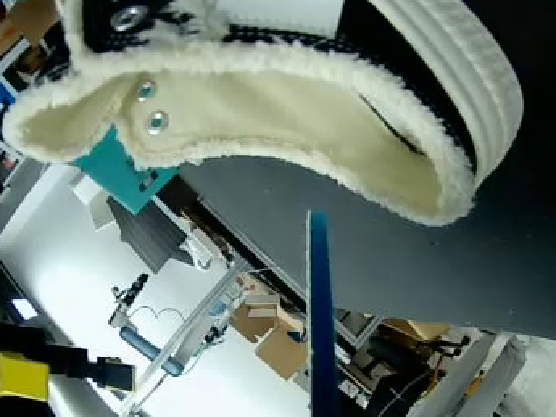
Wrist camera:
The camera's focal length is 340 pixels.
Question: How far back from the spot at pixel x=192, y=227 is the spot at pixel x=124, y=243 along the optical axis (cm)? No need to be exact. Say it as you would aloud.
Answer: One hundred eighty centimetres

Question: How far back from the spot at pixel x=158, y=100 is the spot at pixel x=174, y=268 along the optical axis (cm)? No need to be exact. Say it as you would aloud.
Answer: Three hundred nineteen centimetres

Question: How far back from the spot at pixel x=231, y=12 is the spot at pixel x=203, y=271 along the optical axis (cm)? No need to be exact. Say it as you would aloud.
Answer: Three hundred twenty-eight centimetres

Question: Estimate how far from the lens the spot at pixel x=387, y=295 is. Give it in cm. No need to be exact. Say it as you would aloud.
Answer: Thirty-seven centimetres

